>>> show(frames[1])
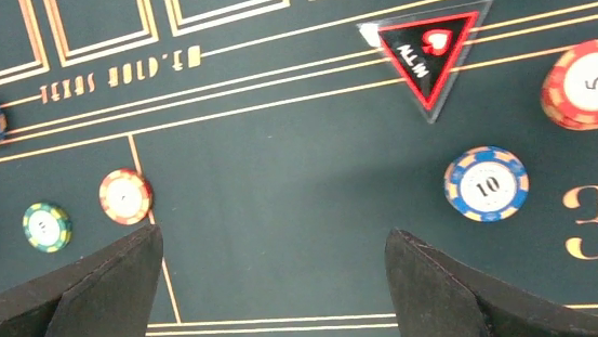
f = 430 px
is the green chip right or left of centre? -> left
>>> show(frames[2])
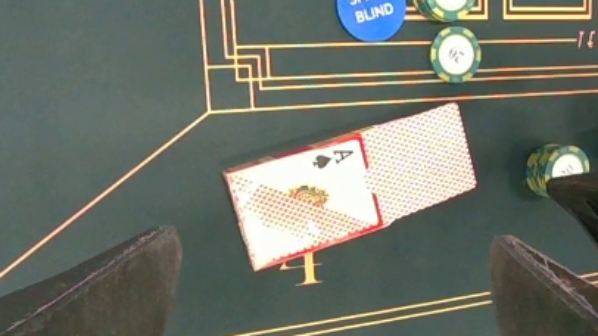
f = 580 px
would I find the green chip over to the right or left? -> right
